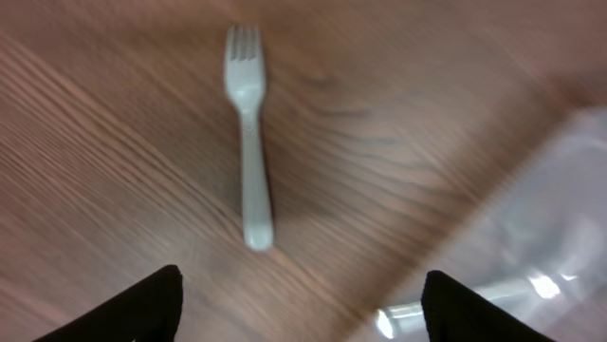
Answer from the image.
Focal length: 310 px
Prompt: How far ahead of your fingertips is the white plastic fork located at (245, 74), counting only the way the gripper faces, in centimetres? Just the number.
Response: 15.1

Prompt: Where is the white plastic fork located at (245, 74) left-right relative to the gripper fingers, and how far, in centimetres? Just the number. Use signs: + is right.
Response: -4.1

